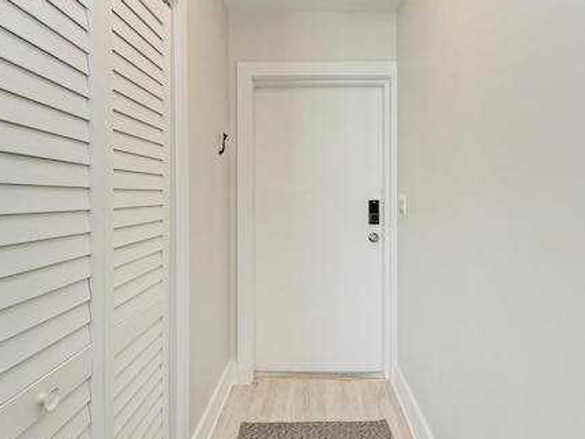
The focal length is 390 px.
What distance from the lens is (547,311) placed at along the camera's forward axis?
2.80ft

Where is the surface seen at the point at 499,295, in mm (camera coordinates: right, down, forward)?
(572, 206, 1075)

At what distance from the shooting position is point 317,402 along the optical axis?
2.23m

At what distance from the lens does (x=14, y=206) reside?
73cm

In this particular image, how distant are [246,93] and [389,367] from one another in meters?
1.85

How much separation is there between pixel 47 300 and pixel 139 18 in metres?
0.85

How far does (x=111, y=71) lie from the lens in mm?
1016

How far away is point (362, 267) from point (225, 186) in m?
0.96

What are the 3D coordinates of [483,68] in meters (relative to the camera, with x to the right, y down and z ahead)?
(0.57, -0.45, 1.12)

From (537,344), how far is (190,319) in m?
1.21

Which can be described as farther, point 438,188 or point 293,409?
point 293,409

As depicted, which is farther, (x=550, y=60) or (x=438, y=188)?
(x=438, y=188)

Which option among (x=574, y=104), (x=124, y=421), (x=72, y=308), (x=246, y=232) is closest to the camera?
(x=574, y=104)

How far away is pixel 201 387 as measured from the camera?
5.99ft

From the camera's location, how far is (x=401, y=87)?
2139mm

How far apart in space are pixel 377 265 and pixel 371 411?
792 mm

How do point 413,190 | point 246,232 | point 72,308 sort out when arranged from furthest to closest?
point 246,232 → point 413,190 → point 72,308

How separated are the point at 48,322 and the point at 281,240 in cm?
168

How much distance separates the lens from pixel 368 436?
1.92 metres

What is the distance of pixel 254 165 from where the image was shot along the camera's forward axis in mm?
2405

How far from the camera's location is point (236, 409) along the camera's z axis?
2.19 metres

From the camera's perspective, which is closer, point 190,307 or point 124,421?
point 124,421

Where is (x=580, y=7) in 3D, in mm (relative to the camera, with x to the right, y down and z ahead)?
(545, -402, 695)
